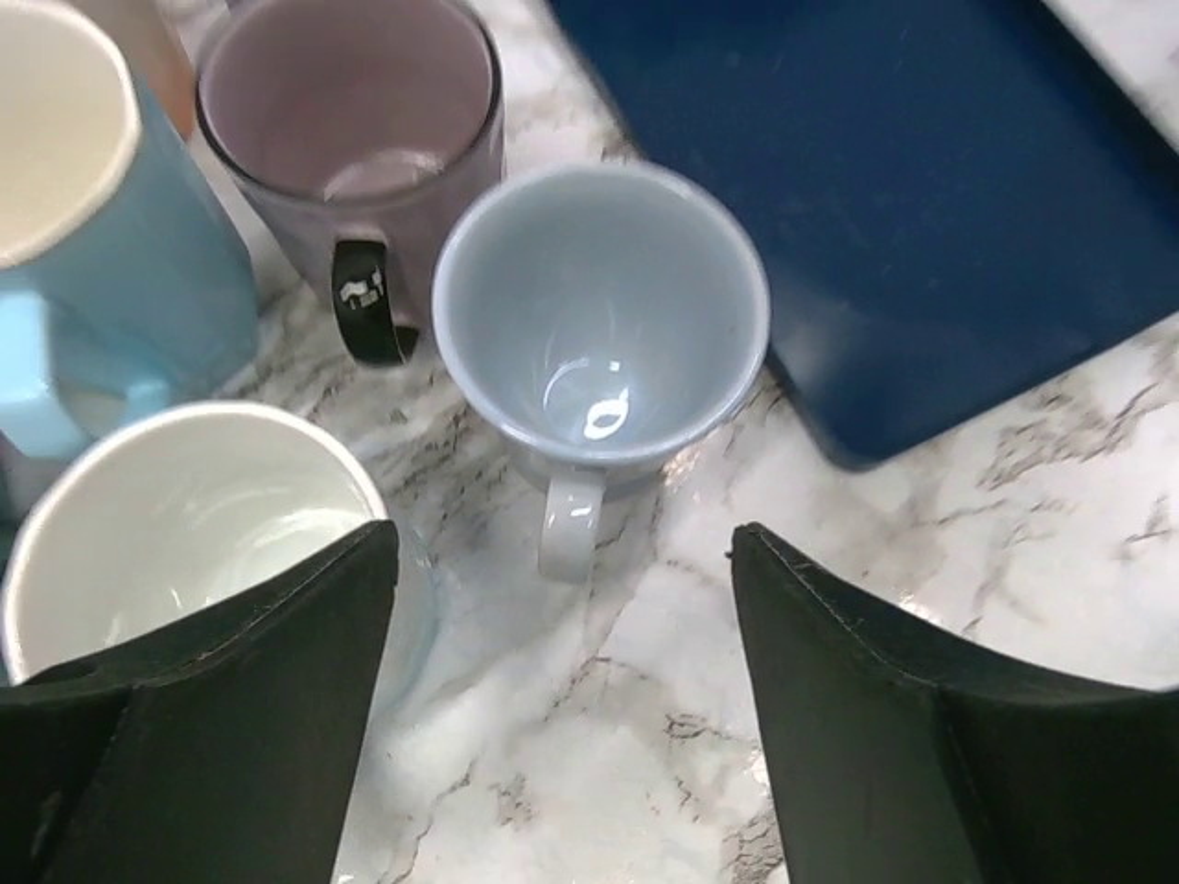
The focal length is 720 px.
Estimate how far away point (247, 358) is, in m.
0.266
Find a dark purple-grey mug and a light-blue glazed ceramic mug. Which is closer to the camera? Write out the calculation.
Dark purple-grey mug: at (350, 115), depth ≈ 26.3 cm
Light-blue glazed ceramic mug: at (603, 293), depth ≈ 22.9 cm
Comparison: 22.9 < 26.3
Answer: light-blue glazed ceramic mug
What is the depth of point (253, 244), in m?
0.290
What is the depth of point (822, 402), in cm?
28.1
